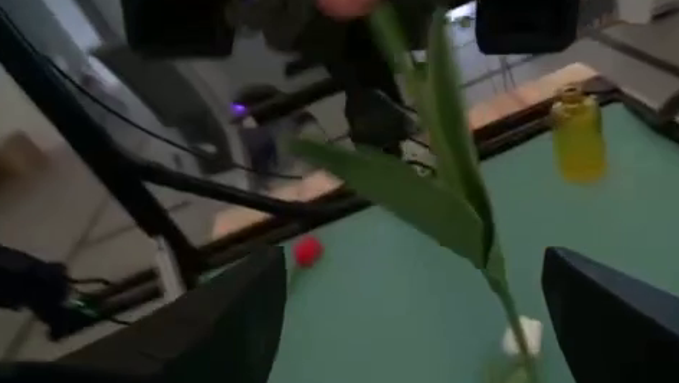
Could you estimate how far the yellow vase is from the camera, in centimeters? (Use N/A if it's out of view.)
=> 56.4
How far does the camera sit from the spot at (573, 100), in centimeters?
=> 56.3
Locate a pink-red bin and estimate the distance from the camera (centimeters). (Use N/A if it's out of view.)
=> N/A
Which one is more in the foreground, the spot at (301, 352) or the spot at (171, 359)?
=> spot at (171, 359)
